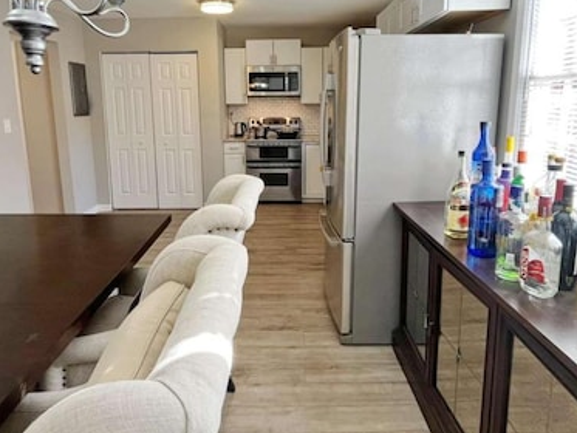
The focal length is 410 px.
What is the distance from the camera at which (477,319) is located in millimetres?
1428

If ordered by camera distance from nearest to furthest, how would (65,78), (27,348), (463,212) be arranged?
(27,348) → (463,212) → (65,78)

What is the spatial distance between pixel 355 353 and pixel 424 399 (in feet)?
1.69

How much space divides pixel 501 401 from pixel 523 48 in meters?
1.59

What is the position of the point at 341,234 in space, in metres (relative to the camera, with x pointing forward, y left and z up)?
(2.32, -0.29, -0.08)

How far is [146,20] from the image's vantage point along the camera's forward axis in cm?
469

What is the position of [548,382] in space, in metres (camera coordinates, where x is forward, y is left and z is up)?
(1.08, -0.64, -0.40)

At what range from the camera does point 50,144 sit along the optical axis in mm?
4536

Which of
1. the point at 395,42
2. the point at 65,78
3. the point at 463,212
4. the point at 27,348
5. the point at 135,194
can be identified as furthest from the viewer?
the point at 135,194

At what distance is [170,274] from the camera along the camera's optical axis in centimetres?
108

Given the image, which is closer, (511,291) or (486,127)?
(511,291)

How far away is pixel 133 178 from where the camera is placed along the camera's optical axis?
5.27 metres

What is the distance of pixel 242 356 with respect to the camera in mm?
2328

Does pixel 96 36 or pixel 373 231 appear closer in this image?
pixel 373 231

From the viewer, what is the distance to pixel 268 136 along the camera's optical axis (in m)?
5.47

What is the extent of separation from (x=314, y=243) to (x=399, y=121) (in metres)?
2.16

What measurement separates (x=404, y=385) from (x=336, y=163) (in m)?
1.19

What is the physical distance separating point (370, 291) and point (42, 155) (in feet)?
13.3

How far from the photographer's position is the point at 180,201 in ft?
17.6

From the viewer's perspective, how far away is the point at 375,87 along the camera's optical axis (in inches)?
80.2

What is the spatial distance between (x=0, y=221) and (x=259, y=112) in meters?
4.10

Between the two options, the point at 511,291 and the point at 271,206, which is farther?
the point at 271,206

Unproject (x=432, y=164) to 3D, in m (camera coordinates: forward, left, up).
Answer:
(2.17, -0.76, 0.29)
